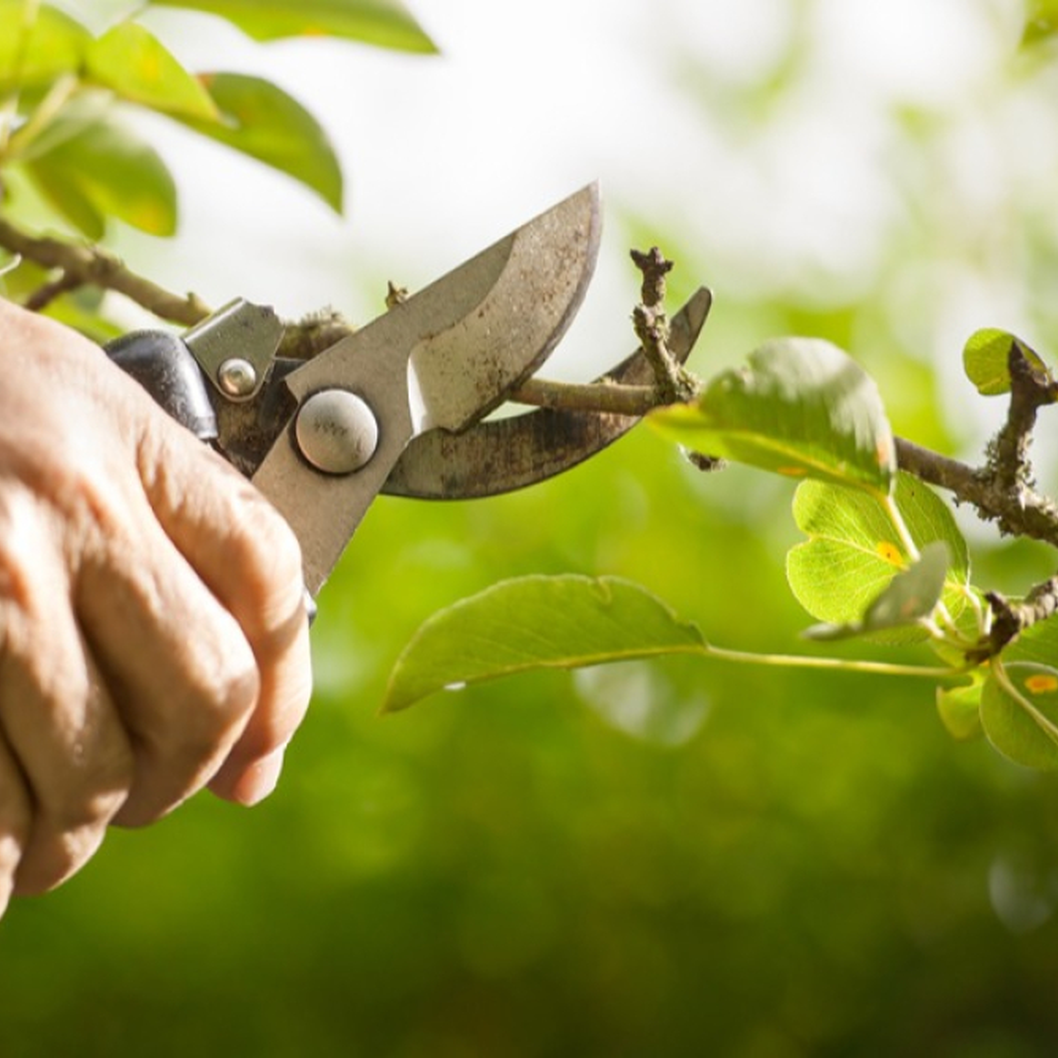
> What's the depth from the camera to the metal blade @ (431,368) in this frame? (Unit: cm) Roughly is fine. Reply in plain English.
The camera sees the metal blade @ (431,368) at a depth of 49 cm.
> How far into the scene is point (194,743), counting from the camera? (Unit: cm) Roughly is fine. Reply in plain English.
Relative to the camera, point (194,743) sits at a depth of 44 cm.
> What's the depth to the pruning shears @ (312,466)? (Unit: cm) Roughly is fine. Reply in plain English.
The pruning shears @ (312,466) have a depth from the camera of 49 cm.
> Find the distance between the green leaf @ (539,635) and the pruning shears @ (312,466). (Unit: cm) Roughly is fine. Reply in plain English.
The straight-line distance between the green leaf @ (539,635) and the pruning shears @ (312,466) is 6 cm.
